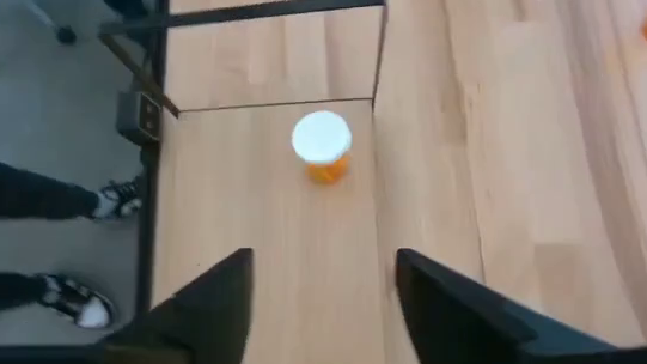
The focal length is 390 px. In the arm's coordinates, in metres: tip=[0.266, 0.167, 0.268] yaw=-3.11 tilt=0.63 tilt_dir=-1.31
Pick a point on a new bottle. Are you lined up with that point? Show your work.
New bottle: pixel (321, 145)
Spot straight below the gripper: (350, 286)
Gap right in the image ≈ -0.017 m
Gap up in the image ≈ 0.105 m
Image right, in the arm's axes = (cos(yaw), sin(yaw)) = (cos(-3.11), sin(-3.11)) = (-1.000, -0.032)
Image up, in the arm's axes = (-sin(yaw), cos(yaw)) = (0.032, -1.000)
Move = gap right * image right + gap up * image up = -0.017 * (-1.000, -0.032) + 0.105 * (0.032, -1.000) = (0.020, -0.104) m
Target = tip + move = (0.266, 0.167) + (0.020, -0.104) = (0.286, 0.063) m
Length of the move = sqrt(0.020^2 + (-0.104)^2) = 0.106 m
Lined up (within 0.02 m)? 0.106 >= 0.02, so no
